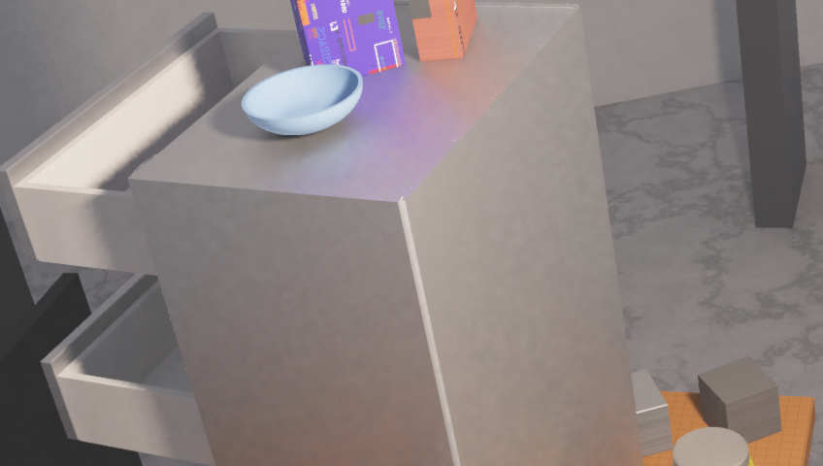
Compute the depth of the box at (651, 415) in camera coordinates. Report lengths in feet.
5.2 ft
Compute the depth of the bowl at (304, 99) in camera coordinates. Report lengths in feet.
4.2 ft
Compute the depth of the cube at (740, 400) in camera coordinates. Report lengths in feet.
5.2 ft
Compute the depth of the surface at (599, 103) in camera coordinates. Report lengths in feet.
13.1 ft
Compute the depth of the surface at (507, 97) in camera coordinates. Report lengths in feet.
4.1 ft
